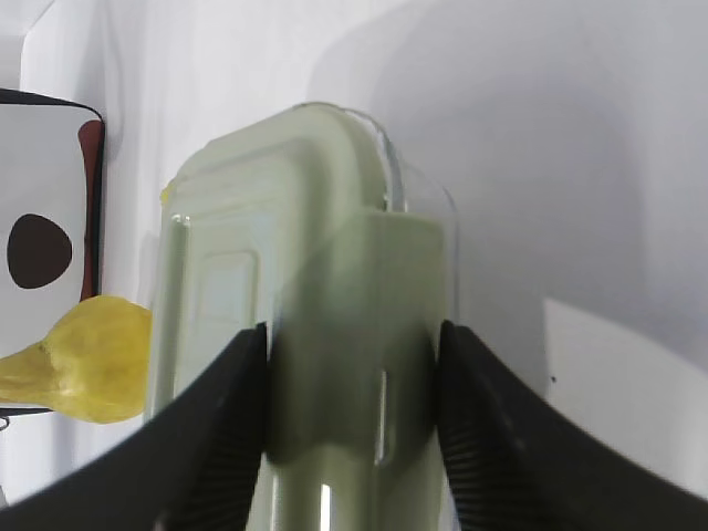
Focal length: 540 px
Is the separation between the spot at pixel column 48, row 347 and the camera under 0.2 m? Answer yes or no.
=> no
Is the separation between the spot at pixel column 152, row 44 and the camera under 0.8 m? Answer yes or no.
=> yes
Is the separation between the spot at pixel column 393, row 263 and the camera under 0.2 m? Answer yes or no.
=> yes
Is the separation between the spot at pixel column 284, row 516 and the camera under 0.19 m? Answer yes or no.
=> yes
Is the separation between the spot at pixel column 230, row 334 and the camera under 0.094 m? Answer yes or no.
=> no
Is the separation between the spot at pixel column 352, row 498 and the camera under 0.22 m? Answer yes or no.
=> yes
